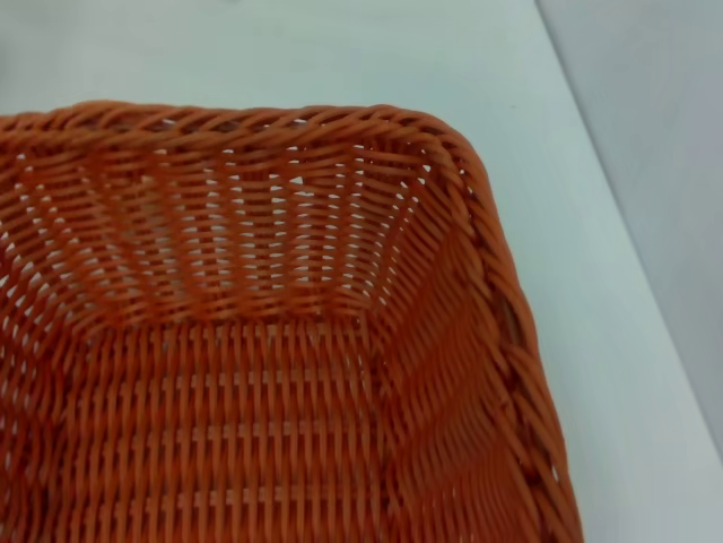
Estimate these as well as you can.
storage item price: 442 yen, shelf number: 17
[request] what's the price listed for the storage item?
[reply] the listed price is 442 yen.
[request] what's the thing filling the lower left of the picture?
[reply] a woven basket
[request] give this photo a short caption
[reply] an empty woven basket on a pale surface
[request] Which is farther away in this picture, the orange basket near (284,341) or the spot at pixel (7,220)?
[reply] the orange basket near (284,341)
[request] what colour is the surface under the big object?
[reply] white, slightly greenish
